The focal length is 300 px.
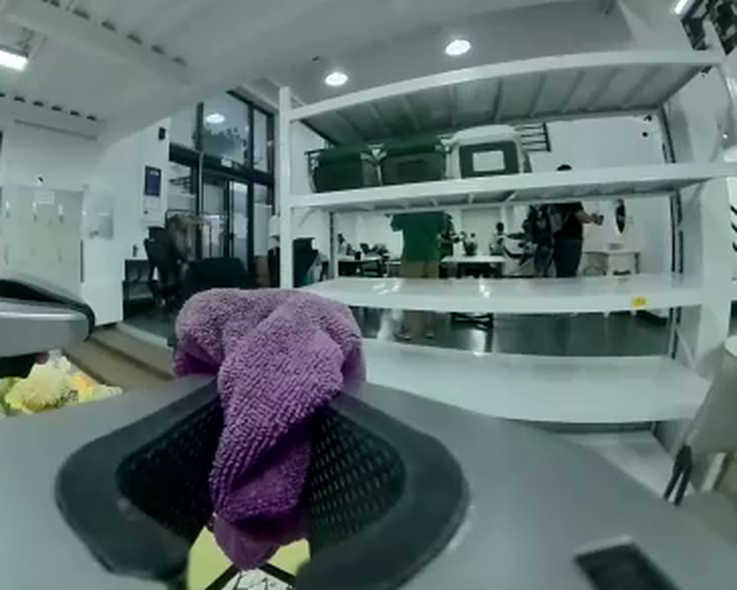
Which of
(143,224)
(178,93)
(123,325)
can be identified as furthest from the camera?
(143,224)

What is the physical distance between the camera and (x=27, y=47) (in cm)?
88.9

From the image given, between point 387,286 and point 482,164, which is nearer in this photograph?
point 482,164

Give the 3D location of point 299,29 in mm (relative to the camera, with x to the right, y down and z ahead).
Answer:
(-380, -1950, 1700)

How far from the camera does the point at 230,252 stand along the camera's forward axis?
583.8cm

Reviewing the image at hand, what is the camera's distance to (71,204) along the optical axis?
2.29 meters

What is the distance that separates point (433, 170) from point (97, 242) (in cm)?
384.2

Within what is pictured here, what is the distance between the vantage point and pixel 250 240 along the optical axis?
633.5 centimetres

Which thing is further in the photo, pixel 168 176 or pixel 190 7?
pixel 168 176

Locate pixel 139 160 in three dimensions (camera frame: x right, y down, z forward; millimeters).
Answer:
(-3436, -2007, 3467)

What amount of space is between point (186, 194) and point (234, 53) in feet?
11.85

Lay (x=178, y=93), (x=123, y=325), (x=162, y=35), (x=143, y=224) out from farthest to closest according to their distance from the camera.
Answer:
(x=143, y=224) > (x=123, y=325) > (x=178, y=93) > (x=162, y=35)

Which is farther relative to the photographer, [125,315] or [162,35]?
[125,315]

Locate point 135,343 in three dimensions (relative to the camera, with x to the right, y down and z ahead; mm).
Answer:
(-2467, 664, 2755)

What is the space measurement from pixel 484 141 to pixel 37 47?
11.080ft

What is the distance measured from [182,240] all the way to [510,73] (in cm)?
489.0

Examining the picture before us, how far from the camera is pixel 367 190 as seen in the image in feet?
3.99

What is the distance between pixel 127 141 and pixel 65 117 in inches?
43.27

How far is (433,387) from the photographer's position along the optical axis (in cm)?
139.3

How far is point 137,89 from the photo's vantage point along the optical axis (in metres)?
2.14

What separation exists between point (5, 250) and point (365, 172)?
11.860ft

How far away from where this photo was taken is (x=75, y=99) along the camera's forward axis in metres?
1.93

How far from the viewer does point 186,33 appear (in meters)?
1.52
